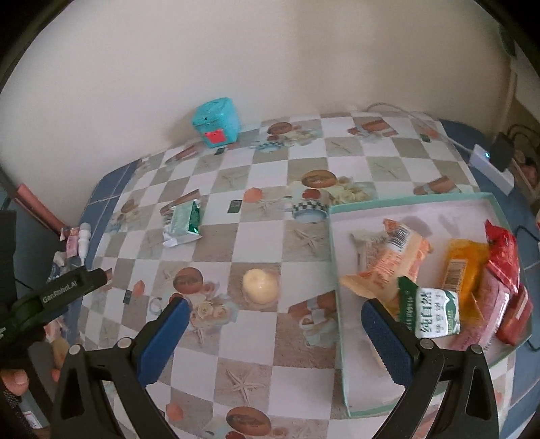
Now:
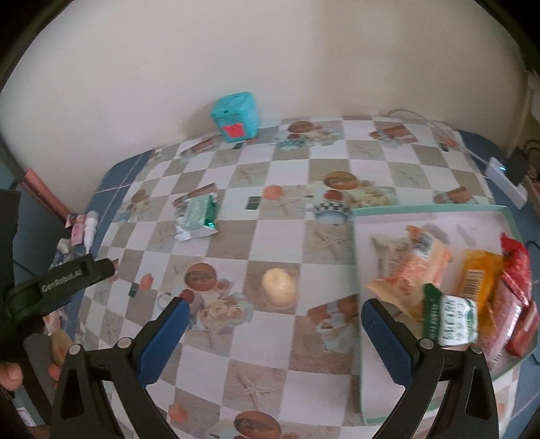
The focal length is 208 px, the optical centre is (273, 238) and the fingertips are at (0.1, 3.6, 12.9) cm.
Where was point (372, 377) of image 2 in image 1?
[356, 371]
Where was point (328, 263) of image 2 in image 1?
[307, 261]
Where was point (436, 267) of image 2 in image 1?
[412, 260]
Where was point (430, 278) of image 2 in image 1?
[405, 271]
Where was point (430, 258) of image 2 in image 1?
[405, 251]
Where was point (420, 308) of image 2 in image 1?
[397, 301]
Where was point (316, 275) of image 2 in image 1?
[296, 273]
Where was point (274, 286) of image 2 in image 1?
[254, 286]
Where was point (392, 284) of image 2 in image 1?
[365, 279]
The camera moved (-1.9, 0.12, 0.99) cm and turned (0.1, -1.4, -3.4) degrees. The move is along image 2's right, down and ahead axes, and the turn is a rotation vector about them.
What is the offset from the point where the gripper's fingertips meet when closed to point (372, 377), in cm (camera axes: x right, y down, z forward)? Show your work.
Match in image 1: (356, 371)
Lens distortion: too large to triangulate
Depth by eye ≈ 15.8 cm
Right of the camera ≈ 10.0 cm
Down from the camera ≈ 14.0 cm
Offset = (right, down, depth) - fingertips = (10.0, 14.0, 15.8) - (0.1, 3.6, 12.9) = (9.9, 10.4, 2.9) cm
Would the fingertips close on that exact spot? no
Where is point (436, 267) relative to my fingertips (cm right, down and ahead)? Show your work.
Match in image 1: (412, 260)
Lens distortion: too large to triangulate
Depth by eye ≈ 14.3 cm
Right of the camera ≈ 14.6 cm
Down from the camera ≈ 2.7 cm
Offset = (right, down, depth) - fingertips = (14.6, 2.7, 14.3) - (0.1, 3.6, 12.9) = (14.5, -0.9, 1.4) cm
Would the fingertips close on that exact spot? no
